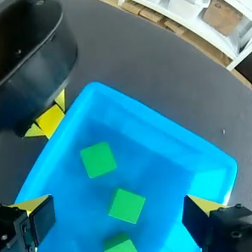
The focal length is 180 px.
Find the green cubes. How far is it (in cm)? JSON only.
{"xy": [98, 159], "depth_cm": 17.2}
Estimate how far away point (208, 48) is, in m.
1.28
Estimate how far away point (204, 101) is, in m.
0.25
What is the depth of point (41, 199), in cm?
9.2
